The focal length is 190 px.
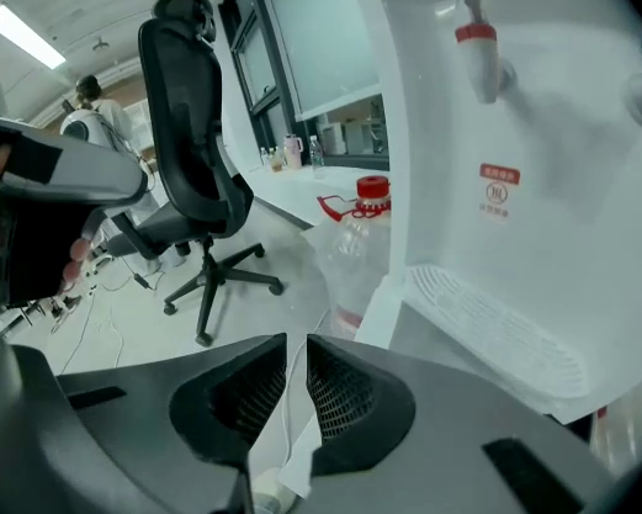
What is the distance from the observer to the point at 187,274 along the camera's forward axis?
41.97 inches

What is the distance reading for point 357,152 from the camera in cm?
111.8

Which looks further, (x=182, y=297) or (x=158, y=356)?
(x=182, y=297)

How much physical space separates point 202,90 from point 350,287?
749 millimetres

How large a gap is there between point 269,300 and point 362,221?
630 millimetres

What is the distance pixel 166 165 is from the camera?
360 mm

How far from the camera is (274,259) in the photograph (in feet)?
3.528

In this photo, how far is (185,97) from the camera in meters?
0.340

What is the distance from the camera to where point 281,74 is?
100.0cm

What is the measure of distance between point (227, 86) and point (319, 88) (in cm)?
138.5

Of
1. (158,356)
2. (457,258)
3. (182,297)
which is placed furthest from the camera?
(182,297)

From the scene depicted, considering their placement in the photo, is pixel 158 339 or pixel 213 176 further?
pixel 158 339

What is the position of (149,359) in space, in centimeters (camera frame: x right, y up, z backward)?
(-75.2, -48.5, -57.5)

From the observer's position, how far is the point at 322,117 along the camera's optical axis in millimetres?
1175

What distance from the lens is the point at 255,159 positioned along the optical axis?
78.48 inches

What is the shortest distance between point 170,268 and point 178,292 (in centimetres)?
57.3

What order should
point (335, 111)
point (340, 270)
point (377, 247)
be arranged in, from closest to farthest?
1. point (377, 247)
2. point (340, 270)
3. point (335, 111)

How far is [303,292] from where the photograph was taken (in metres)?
0.830

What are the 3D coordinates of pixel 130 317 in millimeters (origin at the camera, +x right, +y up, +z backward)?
(-1166, -405, -778)

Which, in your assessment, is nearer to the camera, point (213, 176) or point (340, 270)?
point (340, 270)

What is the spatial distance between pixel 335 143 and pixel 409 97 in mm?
1324

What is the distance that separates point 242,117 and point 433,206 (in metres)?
2.385

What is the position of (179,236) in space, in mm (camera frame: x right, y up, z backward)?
(-426, 60, -462)
